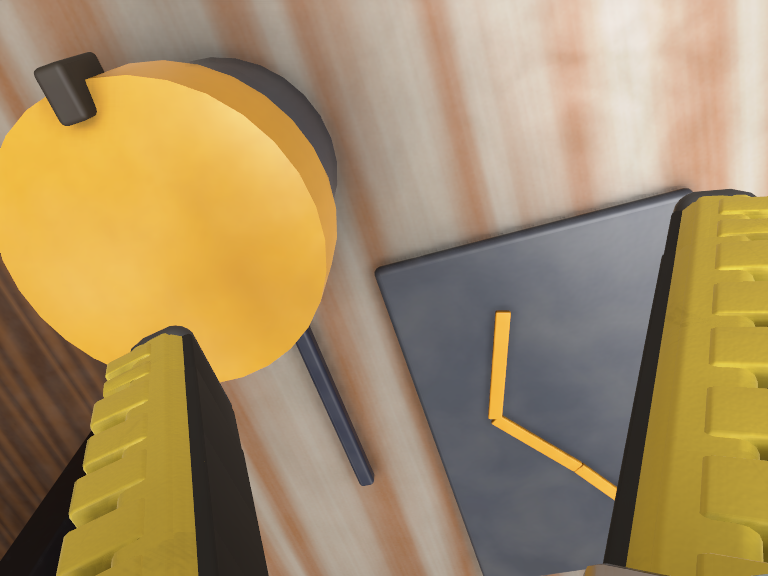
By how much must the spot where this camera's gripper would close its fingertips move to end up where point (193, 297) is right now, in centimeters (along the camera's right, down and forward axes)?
(-8.0, -0.3, 8.2)

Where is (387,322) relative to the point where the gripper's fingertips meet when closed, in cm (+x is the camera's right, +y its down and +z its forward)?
(-0.8, 1.2, 19.8)

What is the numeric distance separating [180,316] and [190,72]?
0.284 feet

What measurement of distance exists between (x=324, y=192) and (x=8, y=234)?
4.45 inches

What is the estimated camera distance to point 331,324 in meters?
0.34

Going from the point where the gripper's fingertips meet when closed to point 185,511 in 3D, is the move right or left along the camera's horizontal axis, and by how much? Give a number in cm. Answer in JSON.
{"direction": "left", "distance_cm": 3.9}

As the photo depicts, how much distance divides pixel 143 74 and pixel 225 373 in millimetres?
113

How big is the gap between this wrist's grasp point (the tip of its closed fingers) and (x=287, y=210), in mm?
84

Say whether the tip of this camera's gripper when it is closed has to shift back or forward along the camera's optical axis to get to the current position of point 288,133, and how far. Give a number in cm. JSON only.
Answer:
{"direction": "forward", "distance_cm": 7.1}

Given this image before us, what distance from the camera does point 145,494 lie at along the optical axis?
0.299ft

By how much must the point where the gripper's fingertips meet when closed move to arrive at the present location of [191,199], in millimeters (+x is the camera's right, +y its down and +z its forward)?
(-75, -36, 63)

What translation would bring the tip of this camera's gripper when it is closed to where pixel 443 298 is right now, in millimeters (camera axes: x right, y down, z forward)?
(21, -1, 179)

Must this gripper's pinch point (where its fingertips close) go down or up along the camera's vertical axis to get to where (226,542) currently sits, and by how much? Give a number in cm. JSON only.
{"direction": "down", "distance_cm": 3.0}

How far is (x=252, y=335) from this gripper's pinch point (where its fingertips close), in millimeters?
107

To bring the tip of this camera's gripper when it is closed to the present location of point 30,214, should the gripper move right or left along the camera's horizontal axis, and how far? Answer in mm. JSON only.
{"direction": "left", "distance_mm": 132}

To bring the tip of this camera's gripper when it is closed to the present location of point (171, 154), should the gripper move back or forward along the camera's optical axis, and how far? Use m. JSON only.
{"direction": "forward", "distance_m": 0.056}

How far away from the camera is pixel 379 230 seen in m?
0.31

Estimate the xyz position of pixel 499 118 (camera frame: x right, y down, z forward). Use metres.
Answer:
(0.053, -0.078, 0.281)

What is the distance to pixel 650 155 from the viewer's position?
285 millimetres

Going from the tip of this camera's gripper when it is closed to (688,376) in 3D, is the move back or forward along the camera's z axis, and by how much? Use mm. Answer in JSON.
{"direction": "back", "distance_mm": 62}
